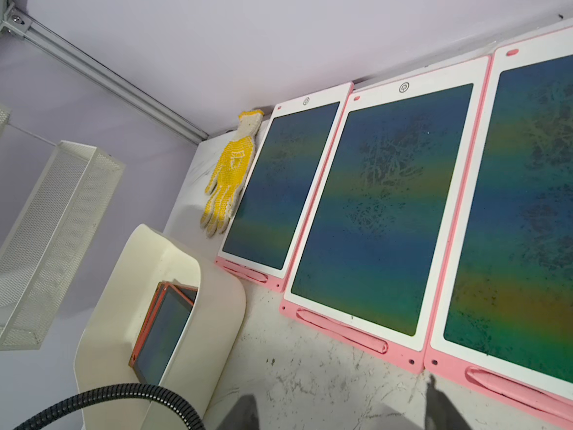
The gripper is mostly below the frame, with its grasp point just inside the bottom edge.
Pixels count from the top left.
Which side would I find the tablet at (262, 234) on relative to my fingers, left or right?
Left
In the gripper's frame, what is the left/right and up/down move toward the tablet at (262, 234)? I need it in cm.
Left: 11 cm; down: 14 cm
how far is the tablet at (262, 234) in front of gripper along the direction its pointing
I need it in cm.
35 cm
